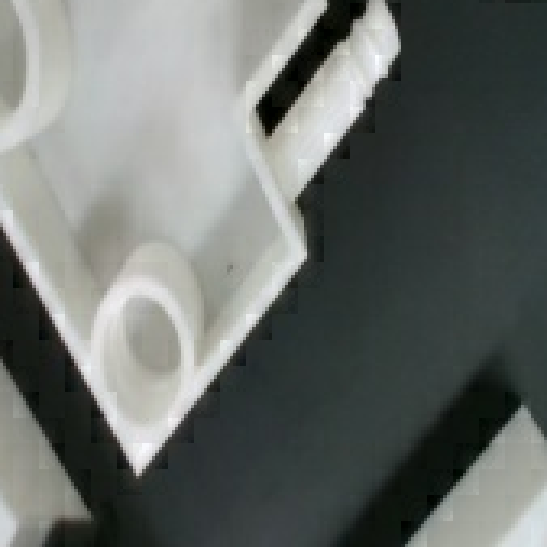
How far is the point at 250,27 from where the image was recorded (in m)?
0.176

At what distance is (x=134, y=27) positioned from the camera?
0.582ft

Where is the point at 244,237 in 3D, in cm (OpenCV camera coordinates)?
(-1.1, -0.7, 18.8)

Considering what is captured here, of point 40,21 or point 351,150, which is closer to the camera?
point 40,21

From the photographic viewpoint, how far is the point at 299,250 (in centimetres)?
16.1

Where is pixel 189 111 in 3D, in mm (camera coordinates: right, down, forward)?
(-29, -32, 181)

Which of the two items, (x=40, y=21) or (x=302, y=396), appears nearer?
(x=40, y=21)

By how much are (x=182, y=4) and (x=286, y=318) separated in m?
0.073

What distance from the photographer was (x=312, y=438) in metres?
0.202

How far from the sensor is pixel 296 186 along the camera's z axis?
0.169m

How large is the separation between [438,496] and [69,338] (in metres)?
0.144

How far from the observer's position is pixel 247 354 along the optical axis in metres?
0.197

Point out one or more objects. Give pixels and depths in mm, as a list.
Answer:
- threaded peg [341, 82]: 163 mm
- flat panel [114, 121]: 182 mm

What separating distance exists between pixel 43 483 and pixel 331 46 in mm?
137

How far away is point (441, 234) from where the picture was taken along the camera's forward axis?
0.621 ft

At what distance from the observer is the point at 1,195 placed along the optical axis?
0.161 metres

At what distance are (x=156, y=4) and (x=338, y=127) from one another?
0.066 meters
